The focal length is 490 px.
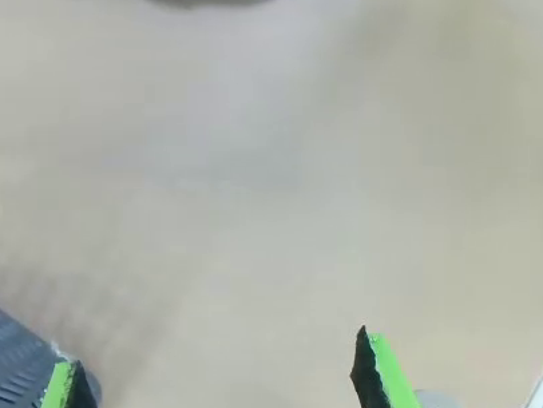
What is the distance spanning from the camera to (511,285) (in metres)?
0.343

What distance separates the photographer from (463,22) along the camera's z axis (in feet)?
1.135

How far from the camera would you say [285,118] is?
324 mm

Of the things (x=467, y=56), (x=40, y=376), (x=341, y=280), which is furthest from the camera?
(x=467, y=56)

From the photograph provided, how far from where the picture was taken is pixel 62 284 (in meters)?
0.299

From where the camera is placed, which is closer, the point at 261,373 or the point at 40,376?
the point at 40,376

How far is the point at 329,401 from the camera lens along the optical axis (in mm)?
320

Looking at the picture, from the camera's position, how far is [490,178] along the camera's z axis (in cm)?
34.3

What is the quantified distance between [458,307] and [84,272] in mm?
265

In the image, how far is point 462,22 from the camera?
0.346 m

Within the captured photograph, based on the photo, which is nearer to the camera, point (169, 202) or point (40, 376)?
point (40, 376)

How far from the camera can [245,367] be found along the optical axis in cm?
31.3

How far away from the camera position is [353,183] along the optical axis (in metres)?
0.328

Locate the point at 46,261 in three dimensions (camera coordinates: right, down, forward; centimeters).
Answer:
(-15.0, 3.7, 29.8)

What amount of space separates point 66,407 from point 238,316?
0.210 meters

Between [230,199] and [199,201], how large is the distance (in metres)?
0.020

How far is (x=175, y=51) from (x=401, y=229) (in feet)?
0.648

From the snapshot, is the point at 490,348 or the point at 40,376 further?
the point at 490,348

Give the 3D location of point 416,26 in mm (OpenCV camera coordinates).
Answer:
(110, -135, 340)

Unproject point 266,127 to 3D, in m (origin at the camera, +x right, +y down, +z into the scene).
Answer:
(-0.003, -0.051, 0.322)

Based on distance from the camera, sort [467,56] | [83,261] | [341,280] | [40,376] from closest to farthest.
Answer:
[40,376]
[83,261]
[341,280]
[467,56]

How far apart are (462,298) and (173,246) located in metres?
0.211

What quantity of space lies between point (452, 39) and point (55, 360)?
0.367 meters
